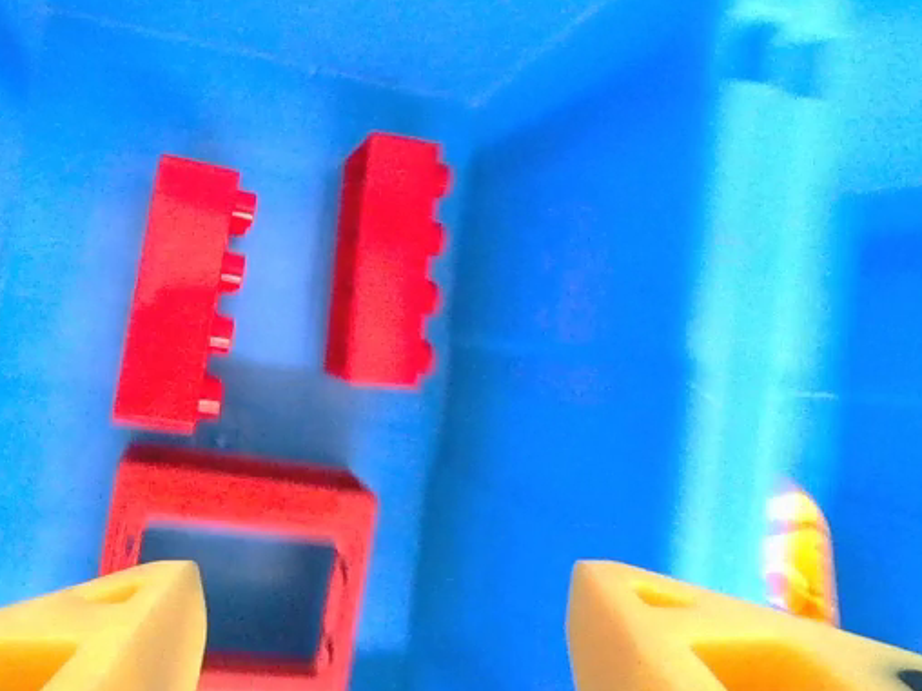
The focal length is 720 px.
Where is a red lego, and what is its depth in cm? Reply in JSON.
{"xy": [167, 390], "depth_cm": 16.8}
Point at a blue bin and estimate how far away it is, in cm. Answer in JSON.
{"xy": [683, 95], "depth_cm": 12.7}
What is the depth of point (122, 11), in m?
0.182
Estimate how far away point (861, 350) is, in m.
0.247
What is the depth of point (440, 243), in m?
0.188
